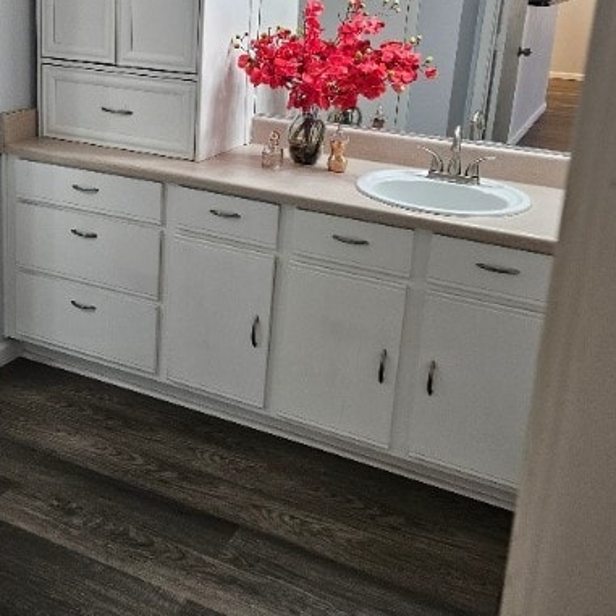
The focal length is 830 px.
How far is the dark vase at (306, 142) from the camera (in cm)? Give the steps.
Edges: (311, 111), (302, 166)
Physical span ~ 18.2 cm
Apparent span = sqrt((311 - 302)**2 + (166 - 111)**2) = 56 px
Depth = focal length * physical span / apparent span = 830 * 18.2 / 56 = 269.8 cm
